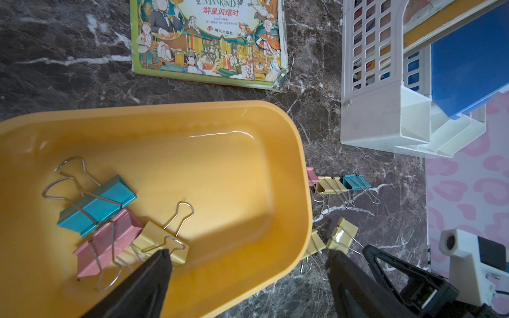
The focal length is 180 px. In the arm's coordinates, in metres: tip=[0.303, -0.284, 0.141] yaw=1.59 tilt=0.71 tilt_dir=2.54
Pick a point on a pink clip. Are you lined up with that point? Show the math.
Pink clip: pixel (128, 226)
Spot straight below the gripper: (200, 215)
Gap right in the picture ≈ -0.067 m
Gap up in the picture ≈ 0.000 m
Picture right, in the arm's axes = (cos(yaw), sin(yaw)) = (cos(1.59), sin(1.59)) = (-0.019, 1.000)
Picture up, in the arm's axes = (-sin(yaw), cos(yaw)) = (-1.000, -0.019)
Move = gap right × picture right + gap up × picture up = -0.067 × (-0.019, 1.000) + 0.000 × (-1.000, -0.019) = (0.001, -0.067) m
Goal = tip + move = (0.303, -0.284) + (0.001, -0.067) = (0.304, -0.351) m
Distance to move = √(0.001² + (-0.067)²) = 0.067 m
Lined up (within 0.02 m)? 0.067 ≥ 0.02, so no
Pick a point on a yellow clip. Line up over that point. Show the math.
Yellow clip: pixel (340, 236)
Spot straight below the gripper: (200, 215)
Gap right in the picture ≈ 0.222 m
Gap up in the picture ≈ -0.050 m
Picture right, in the arm's axes = (cos(yaw), sin(yaw)) = (cos(1.59), sin(1.59)) = (-0.019, 1.000)
Picture up, in the arm's axes = (-sin(yaw), cos(yaw)) = (-1.000, -0.019)
Move = gap right × picture right + gap up × picture up = 0.222 × (-0.019, 1.000) + (-0.050) × (-1.000, -0.019) = (0.046, 0.223) m
Goal = tip + move = (0.303, -0.284) + (0.046, 0.223) = (0.349, -0.061) m
Distance to move = √(0.046² + 0.223²) = 0.228 m
Lined up before moving (within 0.02 m)? 0.228 ≥ 0.02, so no
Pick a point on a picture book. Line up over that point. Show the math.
Picture book: pixel (211, 41)
Spot straight below the gripper: (200, 215)
Gap right in the picture ≈ 0.006 m
Gap up in the picture ≈ 0.191 m
Picture right, in the arm's axes = (cos(yaw), sin(yaw)) = (cos(1.59), sin(1.59)) = (-0.019, 1.000)
Picture up, in the arm's axes = (-sin(yaw), cos(yaw)) = (-1.000, -0.019)
Move = gap right × picture right + gap up × picture up = 0.006 × (-0.019, 1.000) + 0.191 × (-1.000, -0.019) = (-0.191, 0.002) m
Goal = tip + move = (0.303, -0.284) + (-0.191, 0.002) = (0.112, -0.282) m
Distance to move = √((-0.191)² + 0.002²) = 0.191 m
Lined up before moving (within 0.02 m)? 0.191 ≥ 0.02, so no
